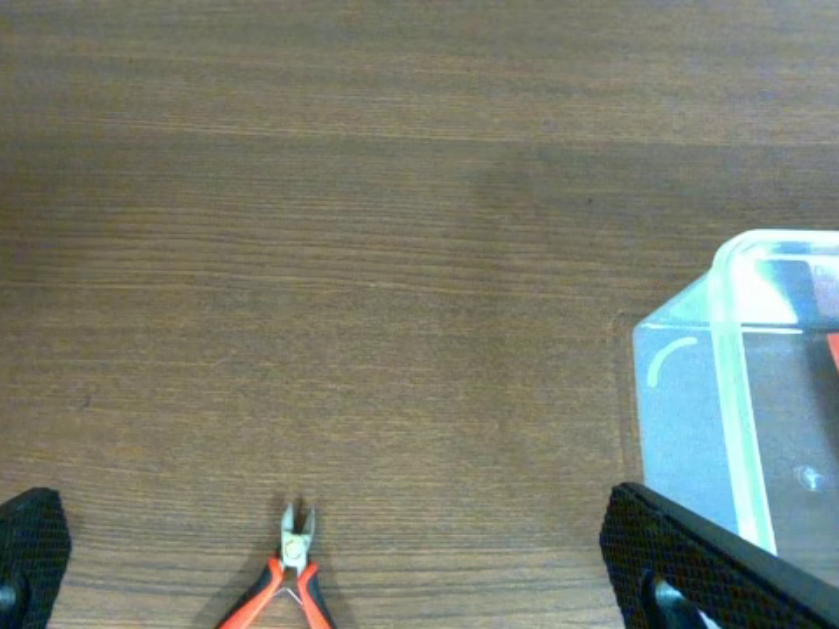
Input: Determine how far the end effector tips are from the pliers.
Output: 20.8 cm
